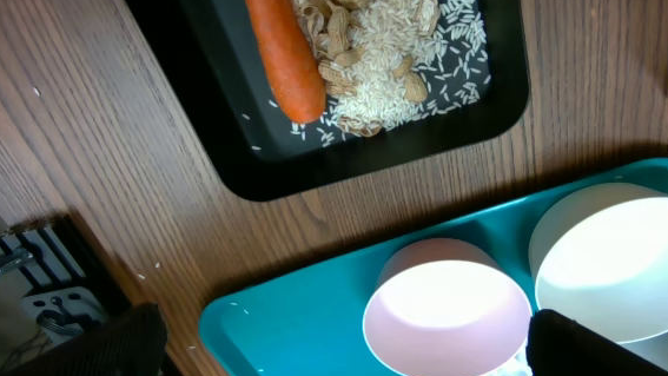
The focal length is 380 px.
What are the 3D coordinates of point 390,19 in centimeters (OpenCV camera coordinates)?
(3.2, -9.5, 21.4)

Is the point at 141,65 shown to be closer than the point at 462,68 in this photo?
No

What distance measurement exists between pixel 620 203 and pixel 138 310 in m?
0.26

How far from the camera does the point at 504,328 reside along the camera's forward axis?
0.28 m

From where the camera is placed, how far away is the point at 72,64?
25.7 centimetres

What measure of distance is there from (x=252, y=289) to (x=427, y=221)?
15.5cm

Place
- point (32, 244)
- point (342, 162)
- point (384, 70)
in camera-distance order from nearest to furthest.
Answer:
1. point (384, 70)
2. point (342, 162)
3. point (32, 244)

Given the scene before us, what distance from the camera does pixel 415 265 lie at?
9.97 inches

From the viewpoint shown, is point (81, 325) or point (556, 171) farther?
point (81, 325)

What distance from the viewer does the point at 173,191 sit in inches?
11.69

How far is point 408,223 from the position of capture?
29.2 cm

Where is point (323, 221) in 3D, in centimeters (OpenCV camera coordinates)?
(-0.8, 2.5, 29.8)

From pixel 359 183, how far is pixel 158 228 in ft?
0.55

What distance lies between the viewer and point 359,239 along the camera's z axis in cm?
30.3

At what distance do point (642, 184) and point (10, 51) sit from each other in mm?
436

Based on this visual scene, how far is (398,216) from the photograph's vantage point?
0.29 m

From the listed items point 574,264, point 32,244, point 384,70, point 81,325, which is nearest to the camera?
point 384,70

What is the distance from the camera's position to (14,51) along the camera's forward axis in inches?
10.10

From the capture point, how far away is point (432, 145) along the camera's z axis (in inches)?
9.14

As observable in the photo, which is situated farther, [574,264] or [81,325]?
[81,325]

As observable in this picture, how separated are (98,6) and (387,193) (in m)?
0.22

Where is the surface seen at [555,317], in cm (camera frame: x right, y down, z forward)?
(5.0, 2.9, 8.4)
